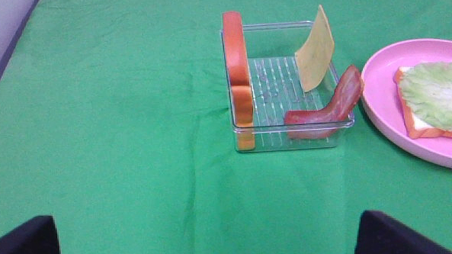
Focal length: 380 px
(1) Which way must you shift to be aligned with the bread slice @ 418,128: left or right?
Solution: From what I can see, right.
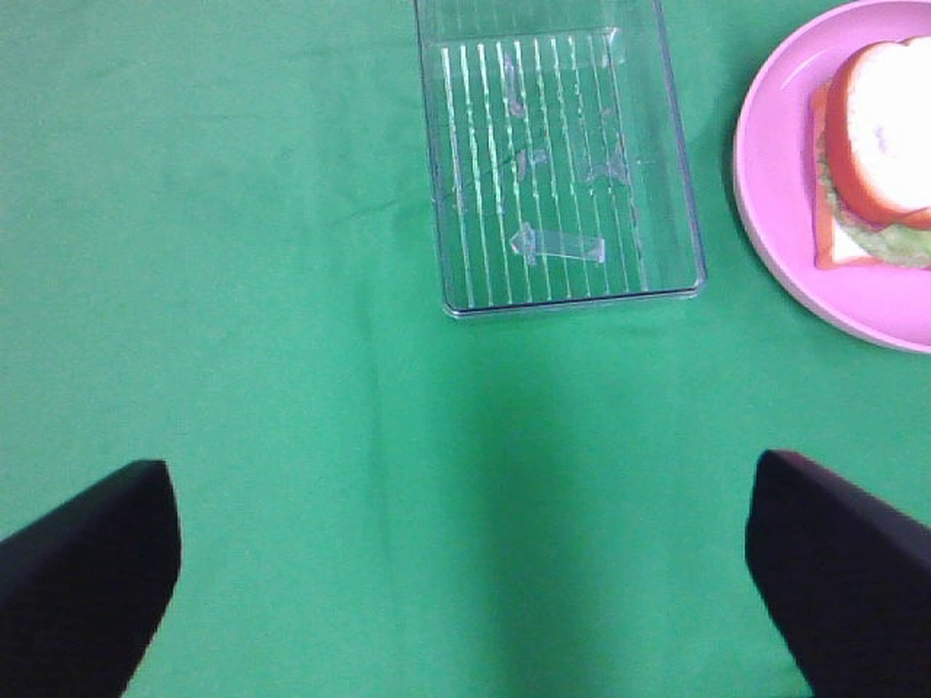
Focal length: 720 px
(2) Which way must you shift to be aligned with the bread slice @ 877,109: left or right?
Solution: From what I can see, right.
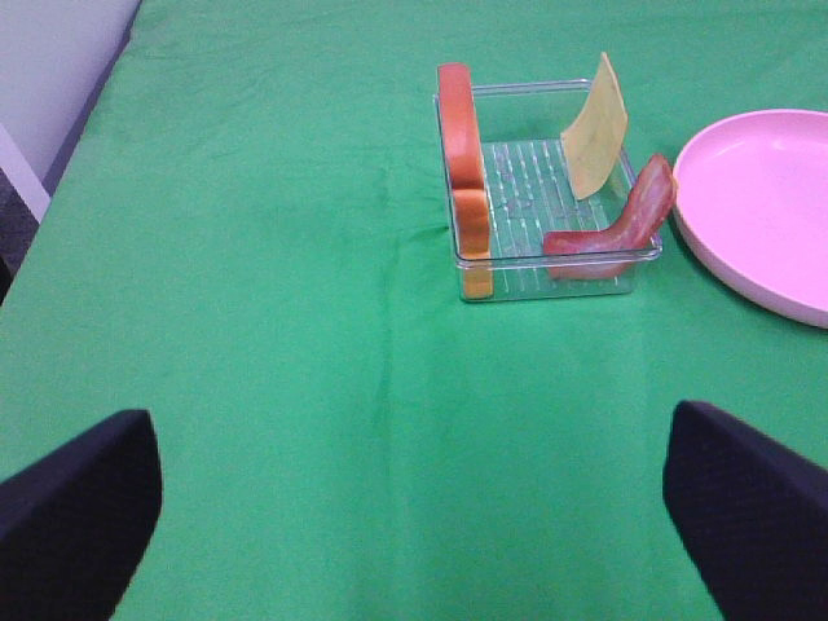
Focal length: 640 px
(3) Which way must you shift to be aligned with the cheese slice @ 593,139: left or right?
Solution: From what I can see, right.
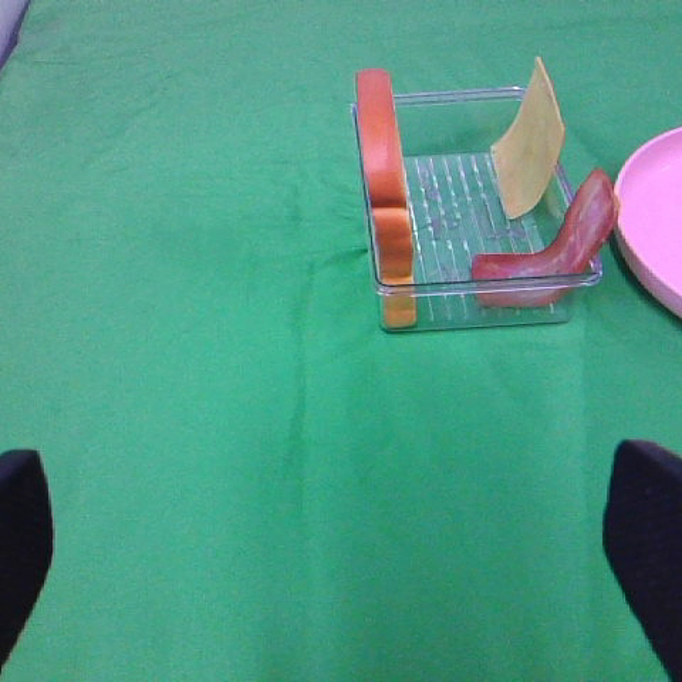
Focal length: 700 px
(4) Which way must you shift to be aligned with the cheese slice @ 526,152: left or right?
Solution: From what I can see, right.
